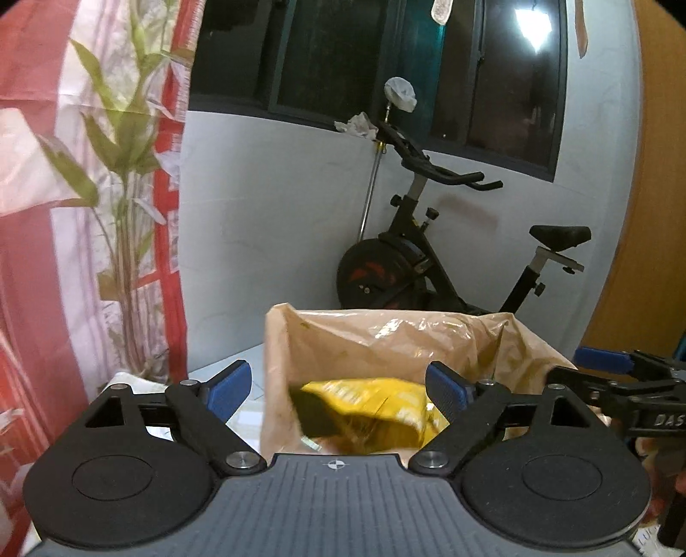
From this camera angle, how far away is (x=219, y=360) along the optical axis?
4.033 ft

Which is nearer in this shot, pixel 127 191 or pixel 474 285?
pixel 127 191

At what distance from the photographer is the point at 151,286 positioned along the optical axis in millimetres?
576

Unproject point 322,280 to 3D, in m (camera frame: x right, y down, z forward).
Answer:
(-0.069, -0.041, 1.581)

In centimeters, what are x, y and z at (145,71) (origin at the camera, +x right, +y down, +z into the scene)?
(-32.4, -36.8, 37.6)

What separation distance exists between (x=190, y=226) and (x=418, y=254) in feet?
2.84

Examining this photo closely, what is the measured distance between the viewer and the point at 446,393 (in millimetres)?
111

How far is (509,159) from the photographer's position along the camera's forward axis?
1220mm

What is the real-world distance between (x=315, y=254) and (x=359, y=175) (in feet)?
1.52

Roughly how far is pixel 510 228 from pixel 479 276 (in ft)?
0.89

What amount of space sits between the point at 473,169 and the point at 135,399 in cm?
150.8

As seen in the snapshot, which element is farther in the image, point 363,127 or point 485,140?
point 363,127

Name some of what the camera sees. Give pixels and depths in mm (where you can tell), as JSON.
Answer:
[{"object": "yellow snack packet", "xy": [373, 407]}, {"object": "exercise bike", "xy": [433, 257], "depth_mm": 1262}, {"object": "brown paper bag", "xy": [386, 339], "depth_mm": 331}]

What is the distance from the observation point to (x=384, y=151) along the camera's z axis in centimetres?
156.8

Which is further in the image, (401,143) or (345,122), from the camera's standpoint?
(345,122)

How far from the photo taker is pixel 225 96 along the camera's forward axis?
101.0 centimetres

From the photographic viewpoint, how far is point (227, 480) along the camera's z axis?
0.05 metres

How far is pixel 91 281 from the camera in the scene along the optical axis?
1.272 feet
